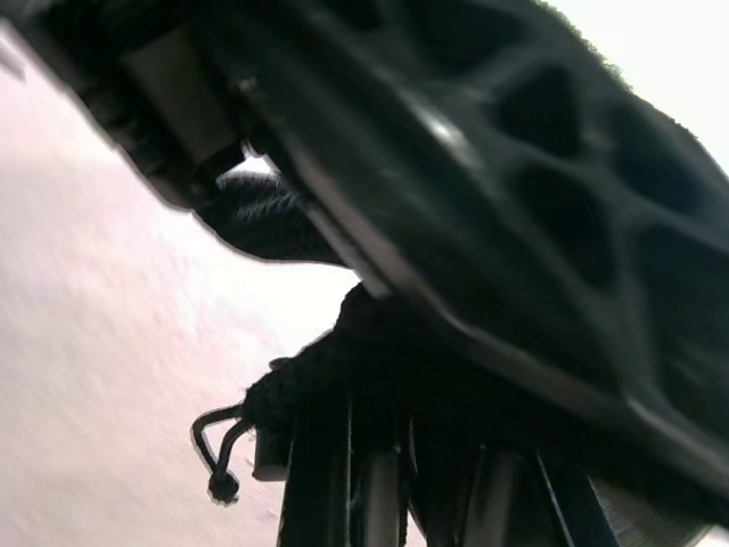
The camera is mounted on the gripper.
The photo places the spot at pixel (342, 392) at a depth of 68 mm.
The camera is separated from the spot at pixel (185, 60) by 57 mm.
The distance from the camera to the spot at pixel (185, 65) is 57 mm.
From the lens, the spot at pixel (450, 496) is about 65 mm away.
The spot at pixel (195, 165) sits 67 mm from the camera.
